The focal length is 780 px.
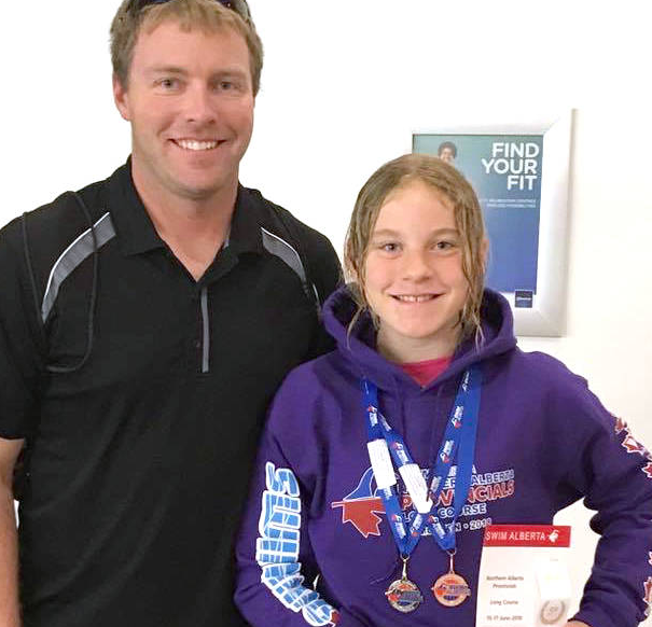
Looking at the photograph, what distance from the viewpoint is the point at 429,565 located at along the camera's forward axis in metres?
1.13

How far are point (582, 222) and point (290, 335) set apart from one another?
1.02 meters

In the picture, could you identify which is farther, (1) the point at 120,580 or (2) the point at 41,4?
(2) the point at 41,4

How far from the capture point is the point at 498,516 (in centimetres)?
114

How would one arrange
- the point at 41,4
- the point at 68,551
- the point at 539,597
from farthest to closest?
the point at 41,4
the point at 68,551
the point at 539,597

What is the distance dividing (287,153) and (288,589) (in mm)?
1234

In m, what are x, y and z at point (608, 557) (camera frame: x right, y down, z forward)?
(0.43, 0.38, 1.19)

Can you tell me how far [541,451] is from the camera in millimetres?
1167

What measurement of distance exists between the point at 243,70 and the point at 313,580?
839 millimetres

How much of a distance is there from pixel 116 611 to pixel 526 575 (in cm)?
65

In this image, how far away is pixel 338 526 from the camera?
3.82ft

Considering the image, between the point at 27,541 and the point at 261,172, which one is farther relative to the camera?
the point at 261,172

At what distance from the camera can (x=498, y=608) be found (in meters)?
1.08

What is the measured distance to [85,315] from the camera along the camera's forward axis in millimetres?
1212

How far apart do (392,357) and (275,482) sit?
28 cm

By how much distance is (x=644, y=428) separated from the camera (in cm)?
204

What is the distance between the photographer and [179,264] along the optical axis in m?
1.25

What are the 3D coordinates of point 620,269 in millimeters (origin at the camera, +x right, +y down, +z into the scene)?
(761, -113, 2012)

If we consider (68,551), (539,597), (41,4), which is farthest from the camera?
(41,4)

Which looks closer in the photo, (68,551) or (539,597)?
(539,597)

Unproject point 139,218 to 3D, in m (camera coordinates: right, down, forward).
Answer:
(-0.30, -0.15, 1.26)

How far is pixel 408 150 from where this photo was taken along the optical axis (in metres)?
2.02

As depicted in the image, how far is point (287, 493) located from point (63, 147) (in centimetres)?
134
